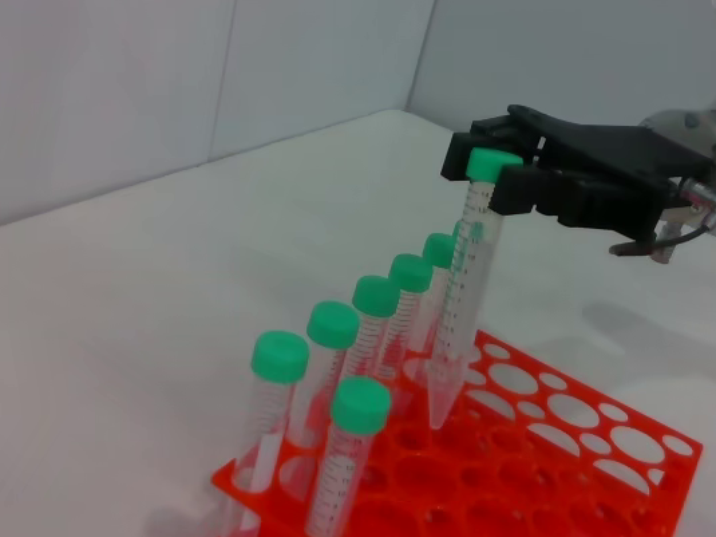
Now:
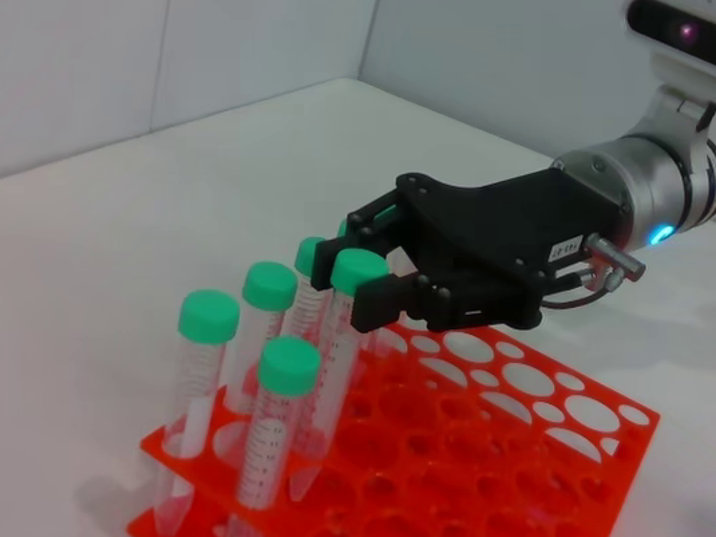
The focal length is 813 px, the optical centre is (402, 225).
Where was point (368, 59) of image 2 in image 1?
[417, 89]
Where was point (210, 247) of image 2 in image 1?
[267, 277]
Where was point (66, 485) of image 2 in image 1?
[135, 513]
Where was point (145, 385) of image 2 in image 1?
[208, 415]
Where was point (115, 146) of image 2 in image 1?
[176, 178]
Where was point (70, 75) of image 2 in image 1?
[136, 110]
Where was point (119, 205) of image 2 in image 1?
[181, 236]
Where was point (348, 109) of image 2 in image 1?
[398, 139]
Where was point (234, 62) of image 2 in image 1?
[289, 95]
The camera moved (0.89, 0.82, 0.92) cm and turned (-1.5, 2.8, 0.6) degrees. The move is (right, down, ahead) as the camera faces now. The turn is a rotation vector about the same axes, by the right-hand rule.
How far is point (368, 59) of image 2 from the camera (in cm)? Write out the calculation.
Same point in image 1: (417, 89)
Lens distortion: small
Corrected for the turn = (417, 89) rotated by (1.5, -2.8, -0.6) degrees = (376, 67)
Shift in x = 376 - 368 = 8 px, too small to triangulate
Estimated depth ~ 99.6 cm
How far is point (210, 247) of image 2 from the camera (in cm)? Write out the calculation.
Same point in image 1: (267, 277)
Lens distortion: small
Corrected for the turn = (267, 277) rotated by (1.5, -2.8, -0.6) degrees = (226, 258)
Shift in x = 226 - 210 = 16 px
Pixels from centre = 226 - 402 = -176 px
Depth = (focal length * move right - pixels from centre * move ahead) / shift = (813 * 0.89 - (-176) * 0.92) / 16 = (723.57 - (-161.92)) / 16 = 885.49 / 16 = 55.3 cm
